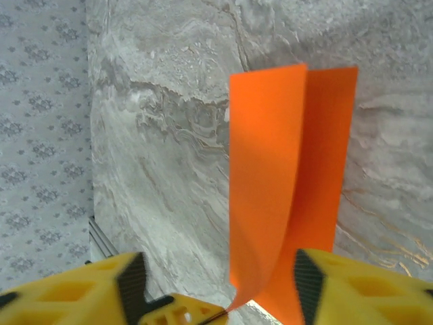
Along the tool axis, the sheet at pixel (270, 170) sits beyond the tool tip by 9 cm.
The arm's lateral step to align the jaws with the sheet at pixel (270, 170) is 4 cm right.
